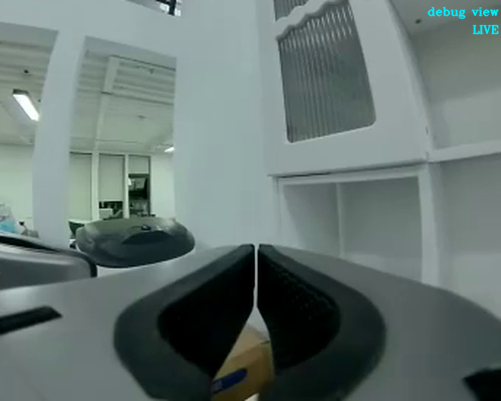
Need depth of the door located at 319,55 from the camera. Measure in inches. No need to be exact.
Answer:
13 inches
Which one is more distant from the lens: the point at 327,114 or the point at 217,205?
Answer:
The point at 217,205
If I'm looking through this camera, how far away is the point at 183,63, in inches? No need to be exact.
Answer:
59 inches
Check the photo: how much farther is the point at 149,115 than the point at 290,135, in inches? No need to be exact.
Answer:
115 inches
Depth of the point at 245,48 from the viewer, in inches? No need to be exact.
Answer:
35 inches
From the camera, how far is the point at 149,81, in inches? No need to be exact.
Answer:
86 inches
